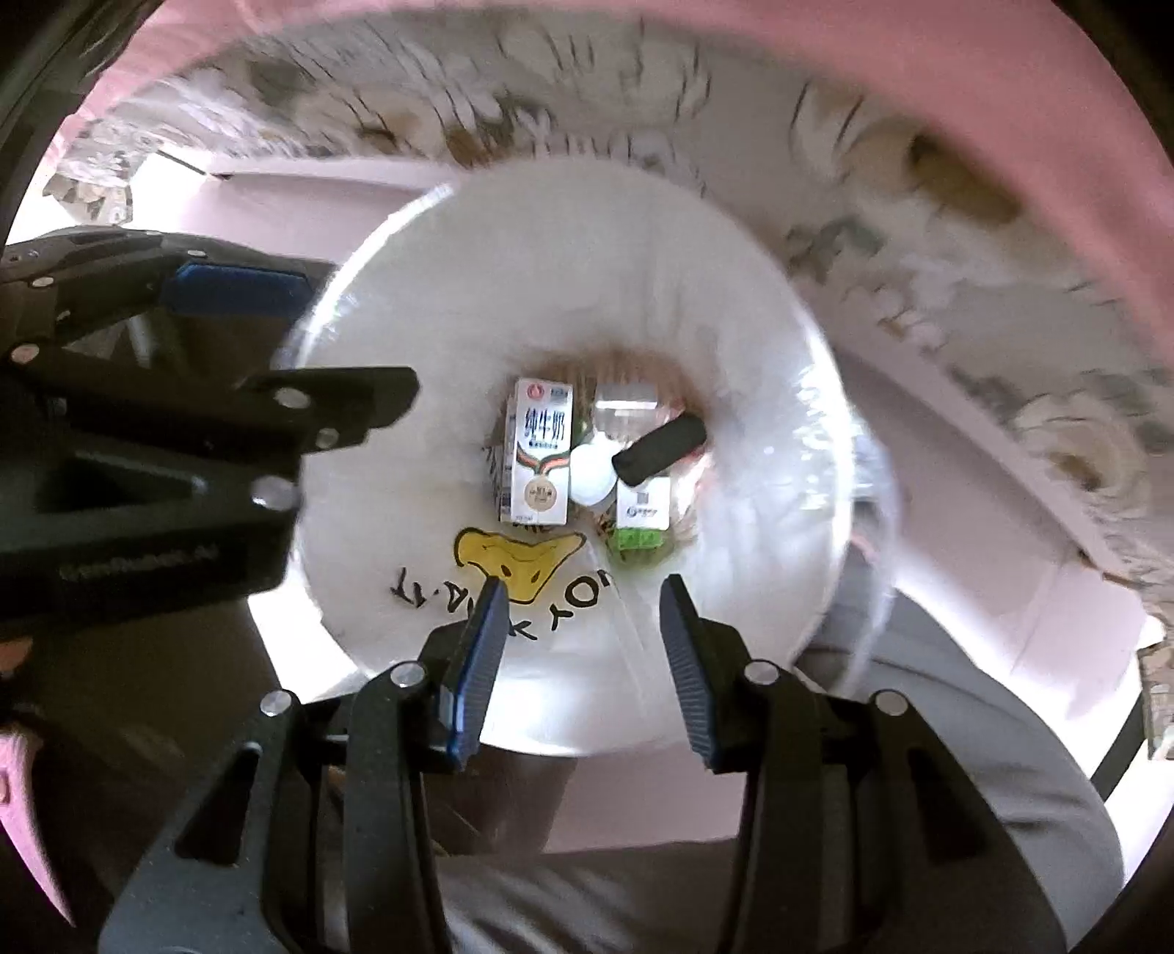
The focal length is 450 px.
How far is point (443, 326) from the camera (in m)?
0.245
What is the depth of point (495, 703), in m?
0.192
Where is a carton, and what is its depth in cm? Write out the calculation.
Pixel: (541, 461)
Edge pixels: (531, 526), (537, 378)
Size in pixels = √((537 - 531)² + (526 - 378)²) = 148 px
Actual size ≈ 12.5 cm
Distance from the camera = focal length · actual size / size in pixels = 450 · 12.5 / 148 = 38.0 cm
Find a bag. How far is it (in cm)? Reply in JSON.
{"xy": [742, 309], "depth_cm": 17.0}
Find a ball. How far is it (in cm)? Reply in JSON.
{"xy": [591, 475], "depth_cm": 38.4}
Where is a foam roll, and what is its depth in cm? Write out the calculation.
Pixel: (659, 448)
Edge pixels: (618, 479), (703, 423)
Size in pixels = √((703 - 618)² + (479 - 423)²) = 102 px
Actual size ≈ 8.9 cm
Distance from the camera = focal length · actual size / size in pixels = 450 · 8.9 / 102 = 39.3 cm
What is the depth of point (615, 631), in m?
0.229
